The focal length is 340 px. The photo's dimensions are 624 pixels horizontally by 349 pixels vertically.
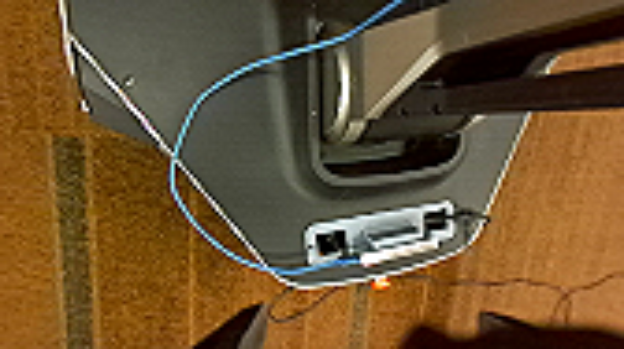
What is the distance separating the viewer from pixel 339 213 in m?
0.41

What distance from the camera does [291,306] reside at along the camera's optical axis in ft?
2.67

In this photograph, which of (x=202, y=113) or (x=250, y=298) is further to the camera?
(x=250, y=298)

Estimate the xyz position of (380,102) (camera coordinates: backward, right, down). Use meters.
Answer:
(-0.282, 0.058, -0.061)

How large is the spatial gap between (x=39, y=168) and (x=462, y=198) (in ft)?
2.30

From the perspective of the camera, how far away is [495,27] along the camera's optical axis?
191 millimetres

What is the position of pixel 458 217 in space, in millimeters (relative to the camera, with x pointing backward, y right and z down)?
(-468, 205, 59)

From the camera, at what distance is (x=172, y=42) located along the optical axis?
0.34 m

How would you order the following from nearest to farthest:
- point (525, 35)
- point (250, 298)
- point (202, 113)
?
point (525, 35) → point (202, 113) → point (250, 298)

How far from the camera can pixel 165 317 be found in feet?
2.37

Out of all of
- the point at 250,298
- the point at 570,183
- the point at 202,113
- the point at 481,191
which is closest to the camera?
the point at 202,113

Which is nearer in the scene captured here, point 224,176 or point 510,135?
point 224,176

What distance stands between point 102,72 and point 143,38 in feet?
0.16

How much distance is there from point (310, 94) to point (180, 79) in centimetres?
13.3

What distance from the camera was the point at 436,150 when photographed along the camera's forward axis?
0.46 meters

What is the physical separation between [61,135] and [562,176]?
4.173 feet

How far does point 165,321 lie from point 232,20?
64.8cm

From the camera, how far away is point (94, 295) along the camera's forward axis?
2.185 feet

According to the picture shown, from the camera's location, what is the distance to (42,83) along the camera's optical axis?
561 mm

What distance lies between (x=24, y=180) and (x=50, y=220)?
8.4 centimetres

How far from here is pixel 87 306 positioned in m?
0.67

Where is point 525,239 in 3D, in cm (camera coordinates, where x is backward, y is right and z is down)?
(-102.0, 64.9, 19.7)

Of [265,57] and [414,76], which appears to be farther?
[265,57]
